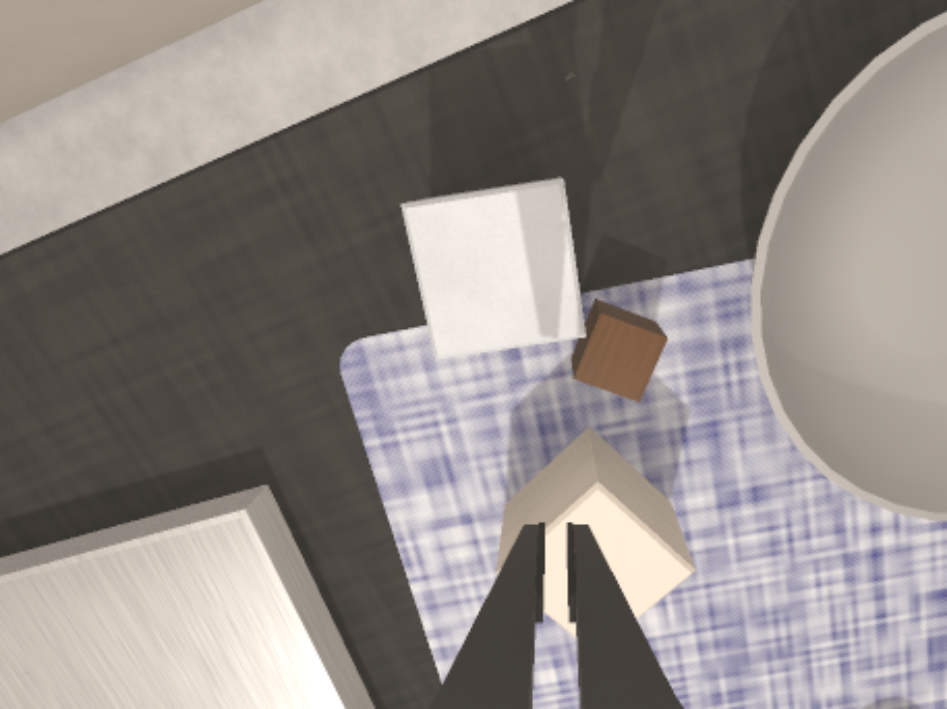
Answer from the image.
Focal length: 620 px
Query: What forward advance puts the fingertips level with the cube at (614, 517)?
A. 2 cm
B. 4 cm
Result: B
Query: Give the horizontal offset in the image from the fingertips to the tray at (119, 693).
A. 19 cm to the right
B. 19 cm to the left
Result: B
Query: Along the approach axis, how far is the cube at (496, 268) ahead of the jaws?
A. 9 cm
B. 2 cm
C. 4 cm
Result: C
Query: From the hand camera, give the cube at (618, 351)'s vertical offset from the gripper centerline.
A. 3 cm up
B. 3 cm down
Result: A
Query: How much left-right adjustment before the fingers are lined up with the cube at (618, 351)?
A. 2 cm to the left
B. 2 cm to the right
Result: B
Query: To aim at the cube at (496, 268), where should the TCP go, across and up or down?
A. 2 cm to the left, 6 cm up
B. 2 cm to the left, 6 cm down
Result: A
